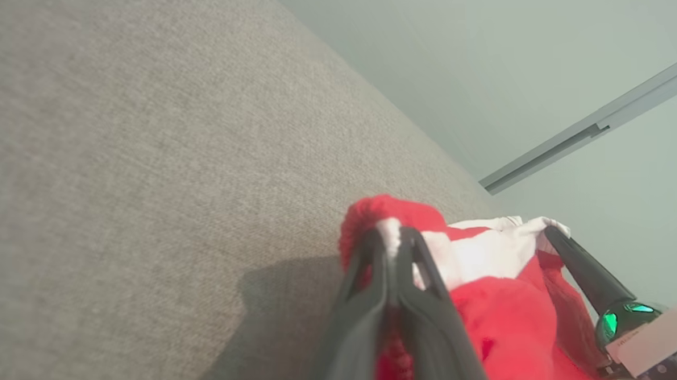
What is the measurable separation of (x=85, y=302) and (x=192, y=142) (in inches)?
2.41

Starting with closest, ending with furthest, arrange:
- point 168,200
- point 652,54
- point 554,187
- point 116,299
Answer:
point 116,299 → point 168,200 → point 652,54 → point 554,187

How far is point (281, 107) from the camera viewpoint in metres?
0.19

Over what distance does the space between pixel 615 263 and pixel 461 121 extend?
2.116ft

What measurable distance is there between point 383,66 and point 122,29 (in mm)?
498

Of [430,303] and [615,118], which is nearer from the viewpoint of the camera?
[430,303]

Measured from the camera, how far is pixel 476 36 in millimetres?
562

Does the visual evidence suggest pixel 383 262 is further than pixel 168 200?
No

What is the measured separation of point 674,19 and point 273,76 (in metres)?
0.65

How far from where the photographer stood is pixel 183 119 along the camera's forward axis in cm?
14.2

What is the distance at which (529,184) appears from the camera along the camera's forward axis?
774 millimetres

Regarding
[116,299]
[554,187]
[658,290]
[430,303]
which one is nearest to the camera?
[430,303]

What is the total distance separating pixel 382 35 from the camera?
57.2 centimetres

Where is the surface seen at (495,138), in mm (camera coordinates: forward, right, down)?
(695, 284, -95)

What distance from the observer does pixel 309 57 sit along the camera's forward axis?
24.5 cm

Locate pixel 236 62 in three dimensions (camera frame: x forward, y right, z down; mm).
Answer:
(184, -44, -55)

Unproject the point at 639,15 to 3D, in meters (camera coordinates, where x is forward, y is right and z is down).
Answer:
(0.522, 0.434, -0.257)

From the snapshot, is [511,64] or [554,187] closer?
[511,64]

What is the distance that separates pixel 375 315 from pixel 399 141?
0.695 feet

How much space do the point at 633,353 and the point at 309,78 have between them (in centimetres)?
25.3

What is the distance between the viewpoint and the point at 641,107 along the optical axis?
0.63 m

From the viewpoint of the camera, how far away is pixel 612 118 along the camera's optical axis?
2.132 ft

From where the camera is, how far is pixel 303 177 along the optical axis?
0.557ft
